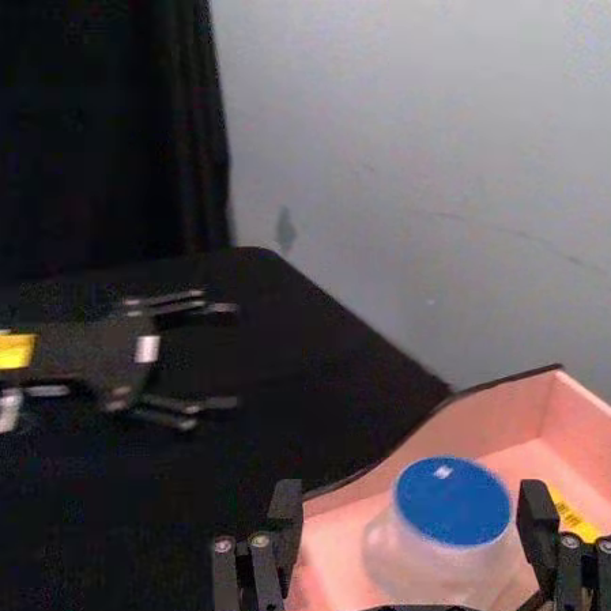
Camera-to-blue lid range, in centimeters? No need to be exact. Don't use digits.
twenty-three centimetres
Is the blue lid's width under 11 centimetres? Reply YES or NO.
YES
